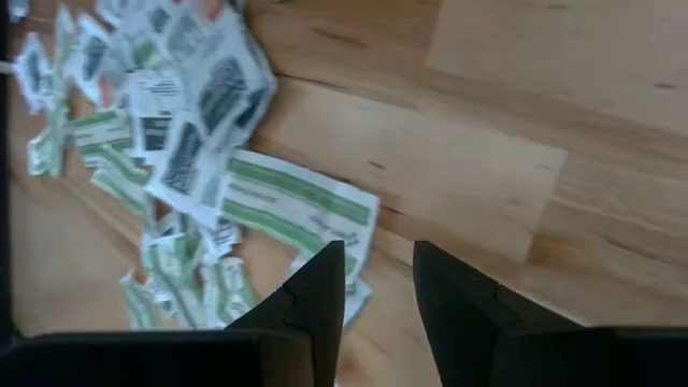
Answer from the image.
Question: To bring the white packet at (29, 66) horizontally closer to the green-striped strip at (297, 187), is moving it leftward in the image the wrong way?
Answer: yes

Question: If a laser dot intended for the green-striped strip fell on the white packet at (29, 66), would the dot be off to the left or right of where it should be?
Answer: left

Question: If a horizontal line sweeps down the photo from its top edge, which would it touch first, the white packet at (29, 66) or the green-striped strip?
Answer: the white packet

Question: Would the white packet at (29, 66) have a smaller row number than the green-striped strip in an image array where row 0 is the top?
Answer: yes

